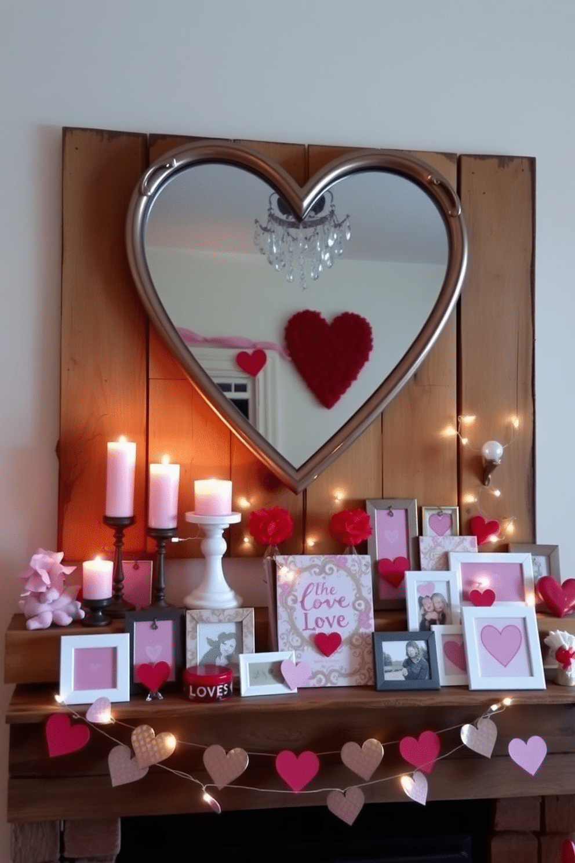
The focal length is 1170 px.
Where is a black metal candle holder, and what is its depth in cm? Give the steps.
Pixel: (118, 567)
Endpoints: (118, 516), (119, 616)
Span in pixels = √((119 − 118)² + (616 − 516)²) = 100 px
Real span ≈ 21.6 cm
Distance from the camera = focal length × real span ÷ span in pixels = 1170 × 21.6 ÷ 100 = 252.7 cm
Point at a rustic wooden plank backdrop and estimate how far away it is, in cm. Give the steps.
Pixel: (207, 446)
Endpoints: (62, 356), (531, 377)
Span in pixels = √((531 − 62)² + (377 − 356)²) = 469 px
Real span ≈ 107.2 cm
Distance from the camera = focal length × real span ÷ span in pixels = 1170 × 107.2 ÷ 469 = 267.4 cm
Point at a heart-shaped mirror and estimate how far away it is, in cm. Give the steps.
Pixel: (295, 289)
Endpoints: (129, 217), (429, 346)
Span in pixels = √((429 − 129)² + (346 − 217)²) = 327 px
Real span ≈ 73.7 cm
Distance from the camera = focal length × real span ÷ span in pixels = 1170 × 73.7 ÷ 327 = 263.7 cm
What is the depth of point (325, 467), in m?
2.627
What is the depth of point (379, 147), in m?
2.741
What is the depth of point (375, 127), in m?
2.741
